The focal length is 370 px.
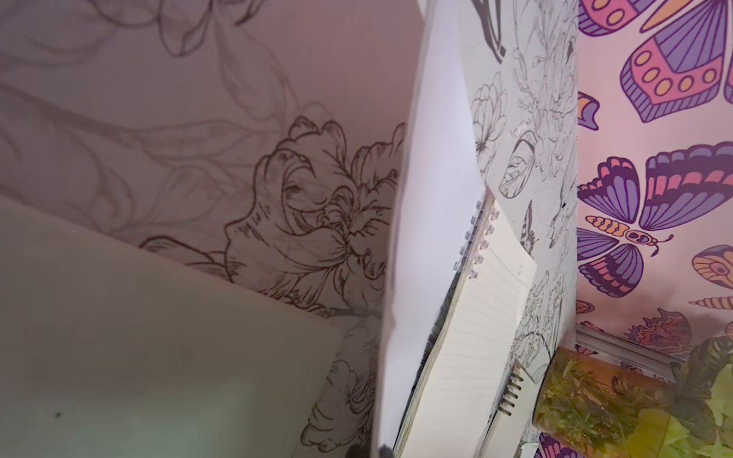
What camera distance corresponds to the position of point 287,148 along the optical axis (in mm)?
120

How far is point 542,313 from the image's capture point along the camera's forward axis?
1.506ft

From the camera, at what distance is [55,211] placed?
7.9 centimetres

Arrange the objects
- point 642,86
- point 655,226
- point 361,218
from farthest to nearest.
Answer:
point 655,226 > point 642,86 > point 361,218

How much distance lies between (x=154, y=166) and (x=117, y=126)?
0.035 ft

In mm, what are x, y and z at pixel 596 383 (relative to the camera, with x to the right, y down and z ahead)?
(379, 239, 577)

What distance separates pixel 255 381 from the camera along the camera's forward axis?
12.8 cm

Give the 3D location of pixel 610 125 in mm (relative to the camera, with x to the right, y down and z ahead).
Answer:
(262, -102, 398)

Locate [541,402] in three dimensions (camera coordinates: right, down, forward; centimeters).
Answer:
(29.7, 27.6, 59.3)

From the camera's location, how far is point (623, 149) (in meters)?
0.41

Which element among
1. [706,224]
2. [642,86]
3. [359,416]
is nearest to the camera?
[359,416]

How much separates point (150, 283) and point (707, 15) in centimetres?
41.0

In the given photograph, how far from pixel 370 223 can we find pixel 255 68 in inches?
2.87

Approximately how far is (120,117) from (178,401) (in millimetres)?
75

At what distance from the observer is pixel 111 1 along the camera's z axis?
80mm

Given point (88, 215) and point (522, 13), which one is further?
point (522, 13)

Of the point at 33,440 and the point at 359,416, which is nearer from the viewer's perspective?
the point at 33,440

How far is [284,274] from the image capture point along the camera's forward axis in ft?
0.42

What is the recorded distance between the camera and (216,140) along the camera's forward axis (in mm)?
102

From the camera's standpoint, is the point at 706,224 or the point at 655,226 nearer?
the point at 706,224

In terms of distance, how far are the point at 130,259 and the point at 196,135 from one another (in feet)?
0.11

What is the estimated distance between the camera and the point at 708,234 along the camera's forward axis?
0.44m
